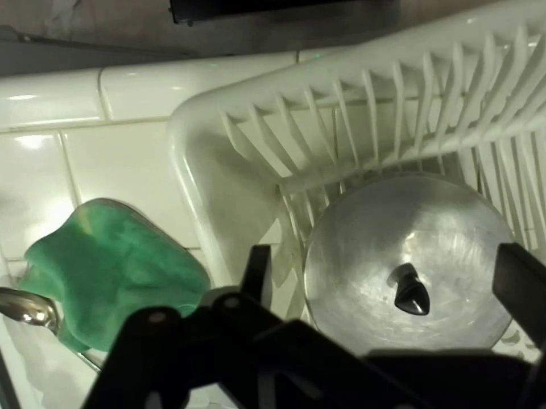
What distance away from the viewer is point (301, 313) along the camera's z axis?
336 mm

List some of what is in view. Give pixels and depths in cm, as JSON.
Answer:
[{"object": "lid", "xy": [453, 227], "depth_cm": 27.6}, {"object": "green cloth", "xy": [106, 272], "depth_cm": 37.1}]

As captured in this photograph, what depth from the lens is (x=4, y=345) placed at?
44.2 centimetres

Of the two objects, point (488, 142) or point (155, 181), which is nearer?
point (488, 142)

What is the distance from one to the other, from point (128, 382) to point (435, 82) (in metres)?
0.197

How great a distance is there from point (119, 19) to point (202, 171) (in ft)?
4.282

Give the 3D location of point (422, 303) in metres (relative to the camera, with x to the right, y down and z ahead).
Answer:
(0.093, 0.061, 0.252)

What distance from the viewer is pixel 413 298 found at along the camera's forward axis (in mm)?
253

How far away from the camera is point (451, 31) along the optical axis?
19.0 centimetres

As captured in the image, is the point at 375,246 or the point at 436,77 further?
the point at 375,246

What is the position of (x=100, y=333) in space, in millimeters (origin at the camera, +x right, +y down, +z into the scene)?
(-137, 103, 347)

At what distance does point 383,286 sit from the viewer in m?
0.290

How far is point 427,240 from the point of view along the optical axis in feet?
0.918

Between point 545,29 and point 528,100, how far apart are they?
78 mm

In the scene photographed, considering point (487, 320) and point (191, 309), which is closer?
point (487, 320)

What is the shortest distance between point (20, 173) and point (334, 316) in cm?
29.7

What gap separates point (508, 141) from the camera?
29.4 cm

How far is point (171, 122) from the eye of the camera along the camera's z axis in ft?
0.760
